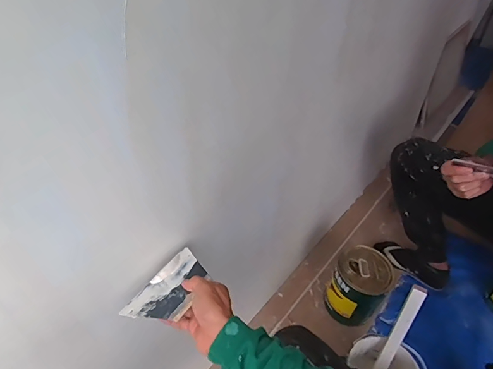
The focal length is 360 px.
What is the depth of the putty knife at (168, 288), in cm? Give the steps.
Edge pixels: (188, 247), (122, 316)
Physical size across the line of sight ≈ 14.7 cm
Size in the image = √((188 − 122)² + (316 − 247)²) = 95 px
Distance = focal length × physical size / size in the image = 360 × 14.7 / 95 = 55.7 cm
